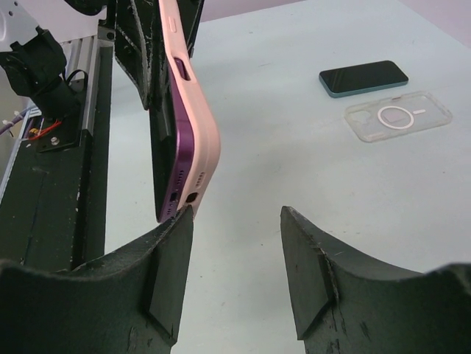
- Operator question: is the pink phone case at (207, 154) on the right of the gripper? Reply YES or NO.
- NO.
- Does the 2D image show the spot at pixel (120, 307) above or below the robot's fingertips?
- Below.
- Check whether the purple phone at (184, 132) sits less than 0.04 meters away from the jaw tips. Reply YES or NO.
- NO.
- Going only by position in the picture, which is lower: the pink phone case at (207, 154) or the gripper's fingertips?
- The gripper's fingertips.
